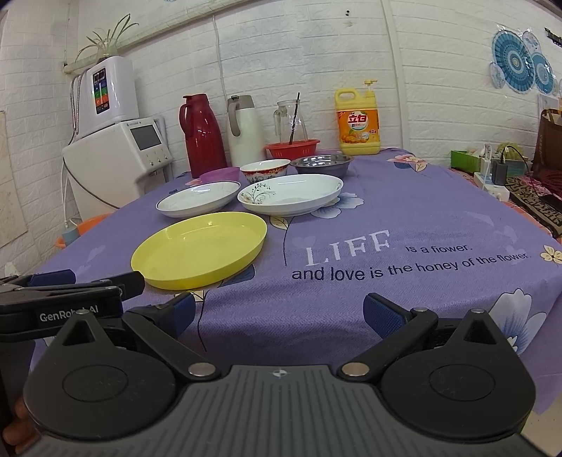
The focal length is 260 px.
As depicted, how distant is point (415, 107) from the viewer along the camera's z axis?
2.739 ft

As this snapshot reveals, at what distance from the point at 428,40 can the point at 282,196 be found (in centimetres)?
91.8

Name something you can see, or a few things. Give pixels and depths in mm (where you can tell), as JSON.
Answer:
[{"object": "purple bowl", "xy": [221, 173]}, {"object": "blue-rimmed white plate", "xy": [198, 198]}, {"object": "steel bowl", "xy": [321, 164]}, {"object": "red-patterned bowl", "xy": [265, 169]}, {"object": "yellow plate", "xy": [200, 253], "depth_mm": 319}]

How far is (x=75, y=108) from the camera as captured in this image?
717mm

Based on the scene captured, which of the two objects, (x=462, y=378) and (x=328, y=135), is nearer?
(x=462, y=378)

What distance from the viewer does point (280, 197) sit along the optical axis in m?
0.477

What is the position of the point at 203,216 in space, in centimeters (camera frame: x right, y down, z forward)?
(-12.0, -1.9, 39.5)

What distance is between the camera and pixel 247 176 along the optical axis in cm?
53.4

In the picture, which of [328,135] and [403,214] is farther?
[328,135]

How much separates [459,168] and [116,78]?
4.424 feet

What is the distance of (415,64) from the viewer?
76.2 centimetres

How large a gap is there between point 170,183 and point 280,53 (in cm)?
62.6

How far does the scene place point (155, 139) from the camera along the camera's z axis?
0.921m

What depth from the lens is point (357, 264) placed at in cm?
24.6

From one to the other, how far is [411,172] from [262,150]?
509mm

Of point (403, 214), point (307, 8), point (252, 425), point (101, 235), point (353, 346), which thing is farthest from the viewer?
point (307, 8)

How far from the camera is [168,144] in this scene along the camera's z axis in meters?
1.002

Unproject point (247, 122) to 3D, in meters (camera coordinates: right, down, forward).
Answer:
(-0.112, -0.347, 0.805)
